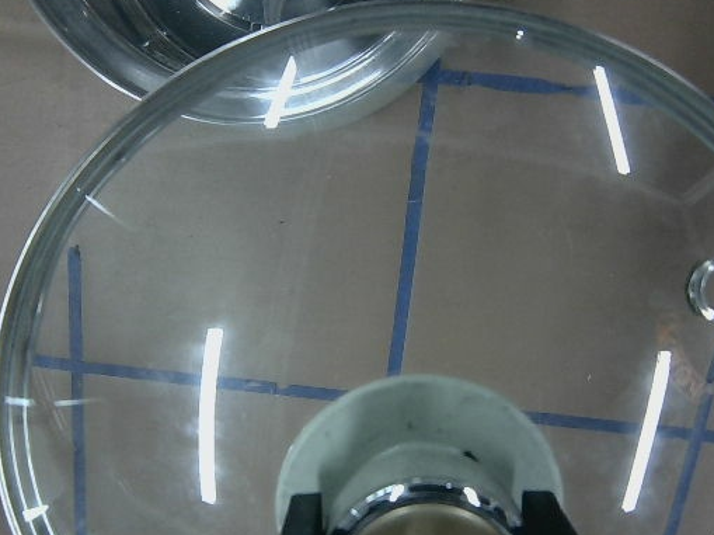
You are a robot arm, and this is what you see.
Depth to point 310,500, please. I'd estimate 5.7 inches.
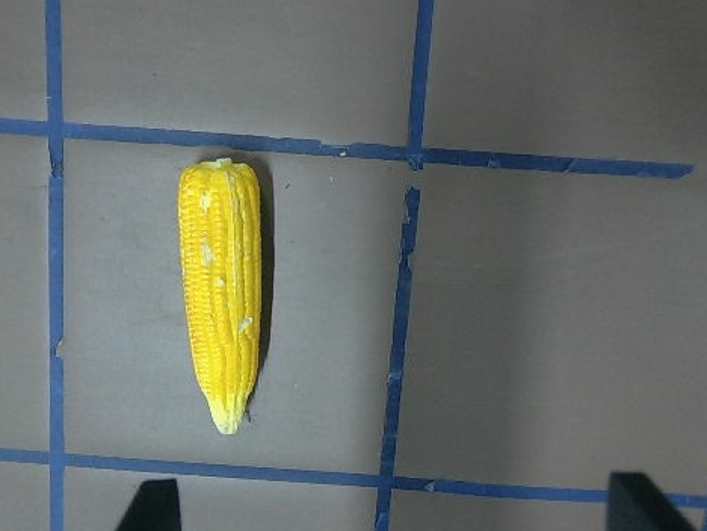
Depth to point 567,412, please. I'd estimate 19.9 inches.
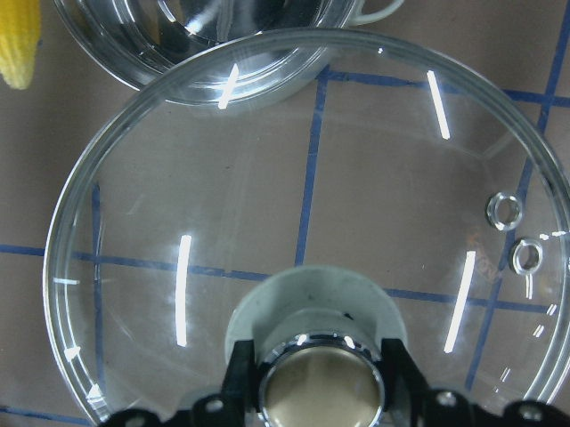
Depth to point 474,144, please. I'd estimate 17.6 inches.
